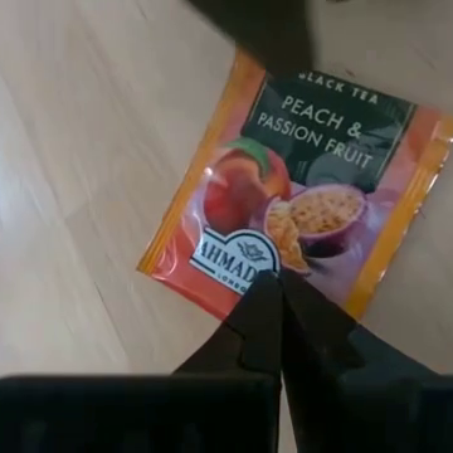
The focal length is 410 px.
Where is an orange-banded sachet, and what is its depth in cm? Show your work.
Location: (322, 152)
Opposite edges: (196, 152), (398, 246)
Apparent size = √((398 − 196)² + (246 − 152)²) = 223 px
Physical size ≈ 6.2 cm
Distance = focal length × physical size / apparent size = 410 × 6.2 / 223 = 11.4 cm
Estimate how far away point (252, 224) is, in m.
0.11
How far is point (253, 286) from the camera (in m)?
0.09
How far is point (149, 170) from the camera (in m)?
0.13
